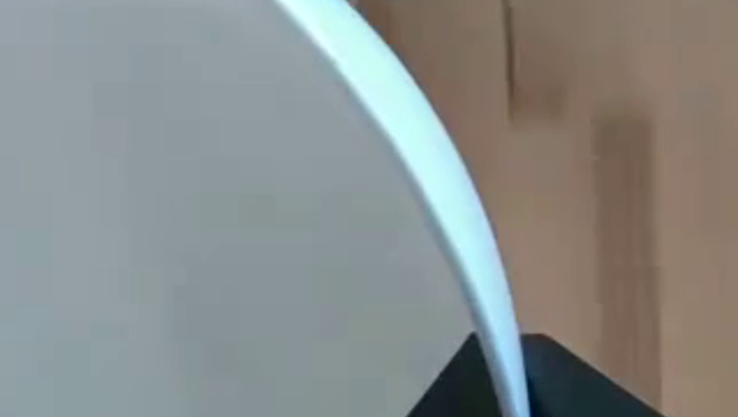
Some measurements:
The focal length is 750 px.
Query: Pixel (47,209) or pixel (718,49): which one is nearer the camera?
Result: That's pixel (47,209).
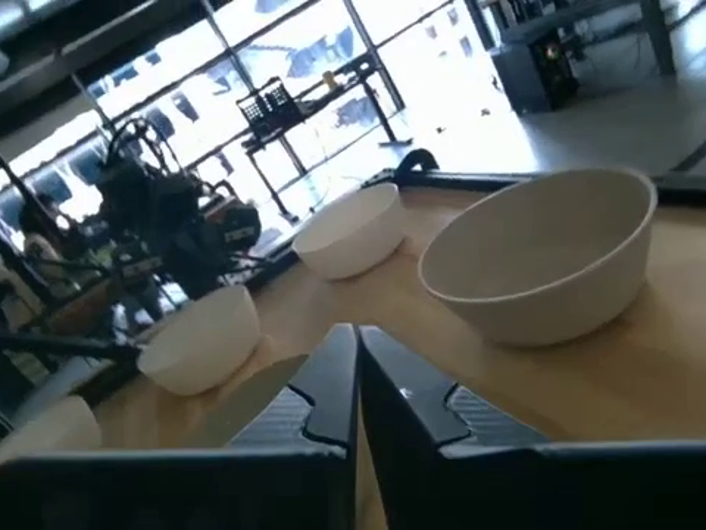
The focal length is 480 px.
Query: Pixel (478,357) or pixel (278,304): which one is nearer the camera?
Result: That's pixel (478,357).
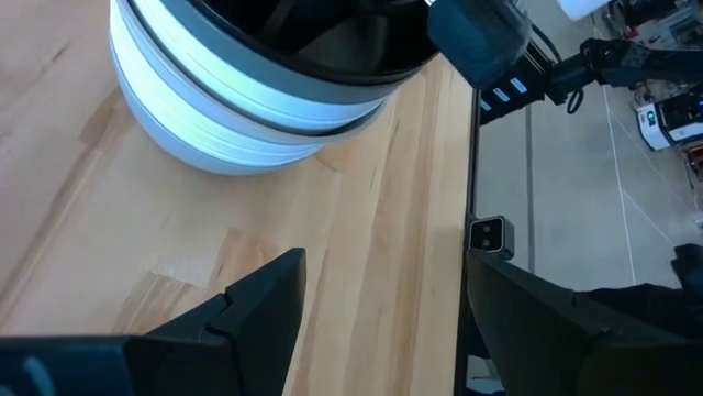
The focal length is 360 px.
Query: Pixel (198,182) or pixel (91,262): which one is nearer the camera?
Result: That's pixel (91,262).
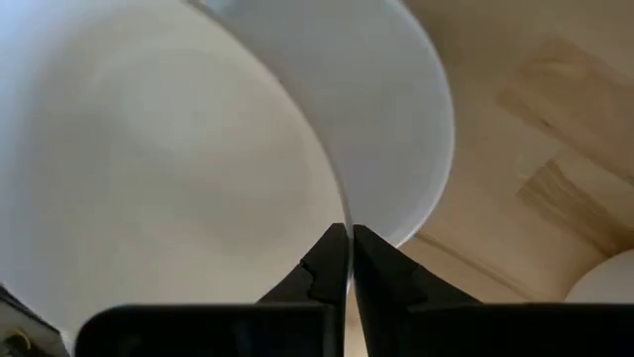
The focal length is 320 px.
Query: Pixel (536,258) or pixel (151,94): which one is nearer the camera?
Result: That's pixel (151,94).
